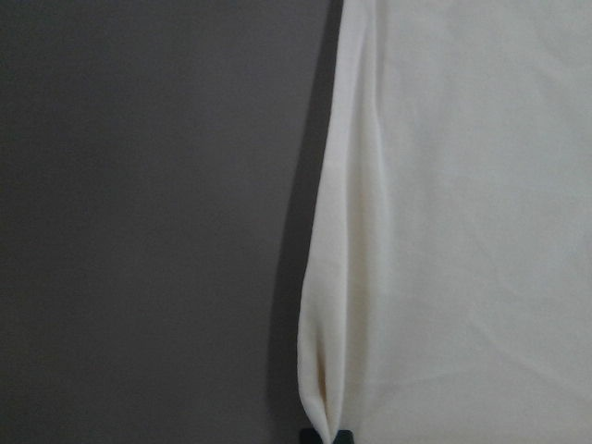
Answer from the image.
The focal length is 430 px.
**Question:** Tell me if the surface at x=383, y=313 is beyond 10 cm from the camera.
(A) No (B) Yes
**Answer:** (B) Yes

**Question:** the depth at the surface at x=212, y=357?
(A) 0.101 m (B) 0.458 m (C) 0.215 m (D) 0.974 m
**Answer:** (C) 0.215 m

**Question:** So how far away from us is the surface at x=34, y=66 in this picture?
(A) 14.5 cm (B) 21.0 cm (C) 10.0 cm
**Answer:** (B) 21.0 cm

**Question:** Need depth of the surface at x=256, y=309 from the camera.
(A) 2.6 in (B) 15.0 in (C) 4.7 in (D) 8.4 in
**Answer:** (D) 8.4 in

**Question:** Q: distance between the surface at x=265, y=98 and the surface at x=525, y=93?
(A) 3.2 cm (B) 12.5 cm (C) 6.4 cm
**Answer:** (B) 12.5 cm

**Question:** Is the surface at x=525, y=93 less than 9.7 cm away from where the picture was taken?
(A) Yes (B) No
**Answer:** (B) No

